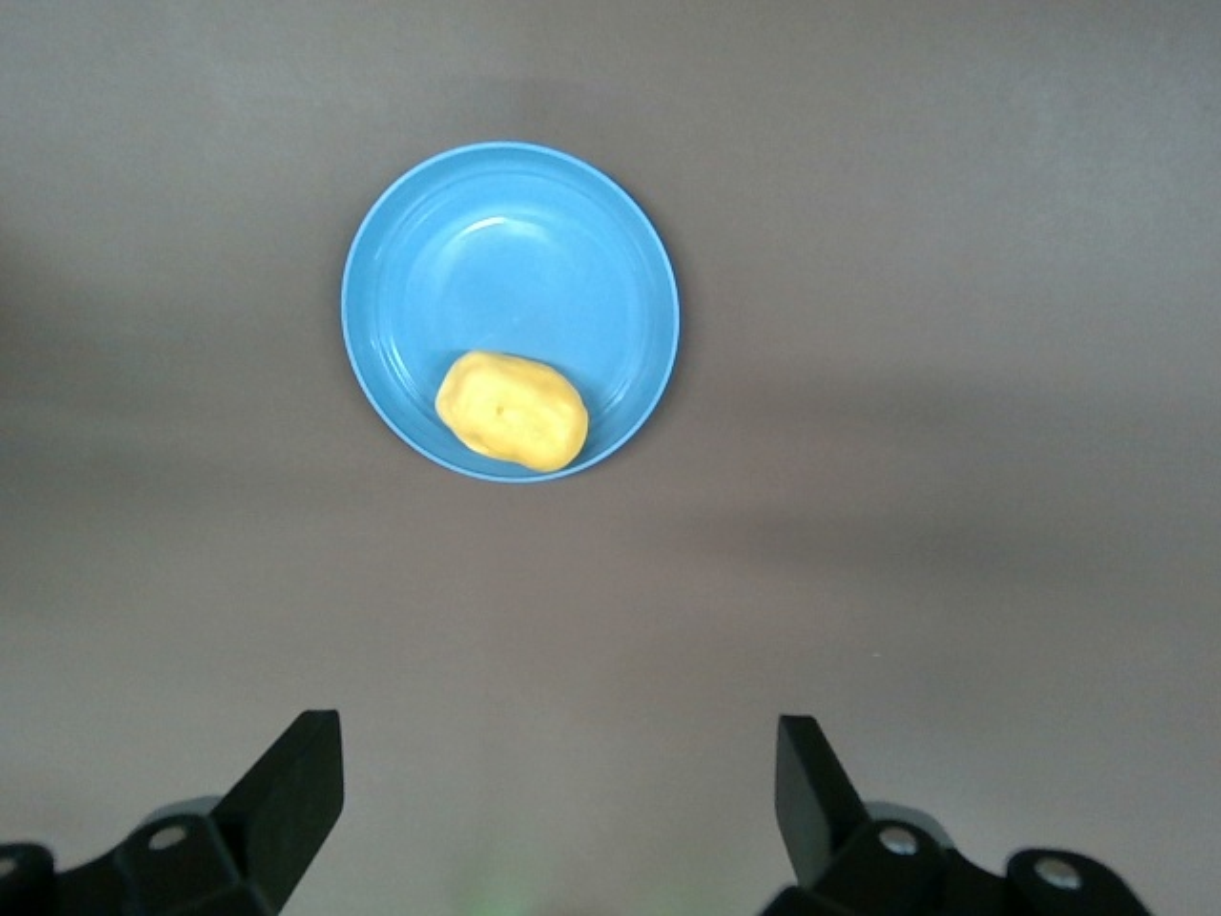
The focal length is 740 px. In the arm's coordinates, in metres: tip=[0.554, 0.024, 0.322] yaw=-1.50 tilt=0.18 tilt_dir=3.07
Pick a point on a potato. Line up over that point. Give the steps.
Potato: at (510, 409)
Spot straight below the gripper: (605, 410)
Offset right in the picture ≈ -0.052 m
Offset up in the picture ≈ 0.010 m
Picture right, in the arm's axes = (cos(yaw), sin(yaw)) = (cos(-1.50), sin(-1.50)) = (0.071, -0.997)
Picture up, in the arm's axes = (-sin(yaw), cos(yaw)) = (0.997, 0.071)
Move = offset right × picture right + offset up × picture up = -0.052 × (0.071, -0.997) + 0.010 × (0.997, 0.071) = (0.006, 0.053) m
Goal = tip + move = (0.554, 0.024) + (0.006, 0.053) = (0.560, 0.077) m
Distance to move = √(0.006² + 0.053²) = 0.053 m
Lined up before moving (within 0.02 m)? 0.053 ≥ 0.02, so no
